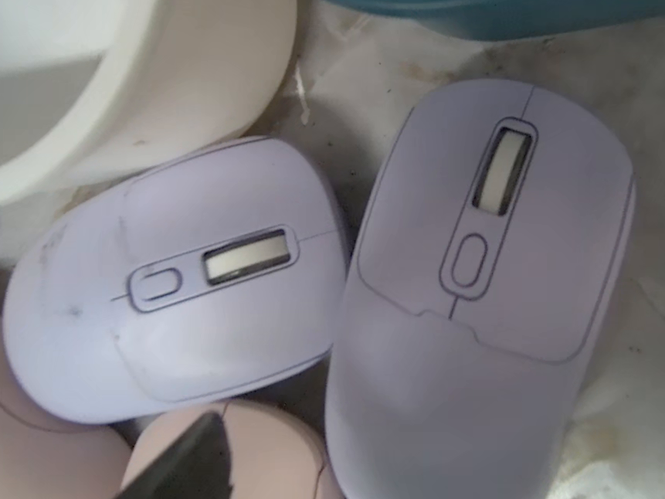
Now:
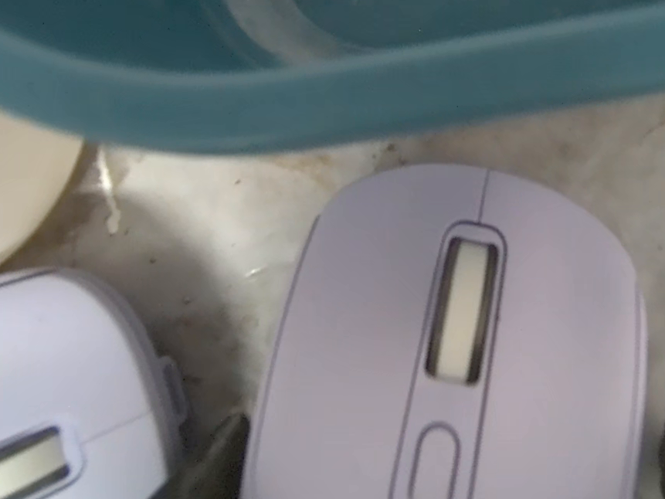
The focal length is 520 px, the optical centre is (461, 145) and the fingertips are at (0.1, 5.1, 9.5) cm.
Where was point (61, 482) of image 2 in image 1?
[286, 263]
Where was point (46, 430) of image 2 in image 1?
[277, 230]
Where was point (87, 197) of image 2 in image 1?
[288, 99]
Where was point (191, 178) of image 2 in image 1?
[357, 86]
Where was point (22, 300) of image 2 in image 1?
[262, 152]
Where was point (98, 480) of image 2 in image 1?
[307, 266]
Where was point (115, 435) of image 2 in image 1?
[316, 240]
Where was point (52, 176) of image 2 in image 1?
[272, 78]
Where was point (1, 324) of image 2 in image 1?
[251, 165]
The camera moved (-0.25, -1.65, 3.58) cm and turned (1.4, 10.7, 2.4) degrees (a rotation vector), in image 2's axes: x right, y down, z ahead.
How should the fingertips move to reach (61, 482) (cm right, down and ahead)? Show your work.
Match in image 1: (286, 263)
Lens distortion: small
Corrected for the turn = (286, 263) rotated by (-1.4, -10.7, -2.4) degrees = (174, 297)
Shift in y = 297 − 482 = -185 px
Pixels from centre = 297 − 145 = 152 px
Depth = (focal length × move down − pixels from centre × move ahead) ÷ shift = (520 × (-1.65) − 152 × 3.58) ÷ (-185) = (-858 − 544.16) ÷ (-185) = -1402.16 ÷ (-185) = 7.6 cm
Right of the camera ≈ -5.8 cm
Down from the camera ≈ 4.6 cm
Offset = (right, down, depth) − fingertips = (-5.8, 4.6, 7.6) − (0.1, 5.1, 9.5) = (-5.9, -0.5, -1.9) cm
Between the fingers? no
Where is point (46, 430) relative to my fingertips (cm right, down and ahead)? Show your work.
Match in image 1: (277, 230)
Lens distortion: small
Corrected for the turn = (277, 230) rotated by (-1.4, -10.7, -2.4) degrees = (162, 262)
Shift in y = 262 − 430 = -168 px
Pixels from centre = 262 − 145 = 117 px
Depth = (focal length × move down − pixels from centre × move ahead) ÷ shift = (520 × (-1.65) − 117 × 3.58) ÷ (-168) = (-858 − 418.86) ÷ (-168) = -1276.86 ÷ (-168) = 7.6 cm
Right of the camera ≈ -6.1 cm
Down from the camera ≈ 3.9 cm
Offset = (right, down, depth) − fingertips = (-6.1, 3.9, 7.6) − (0.1, 5.1, 9.5) = (-6.2, -1.2, -1.9) cm
Between the fingers? no
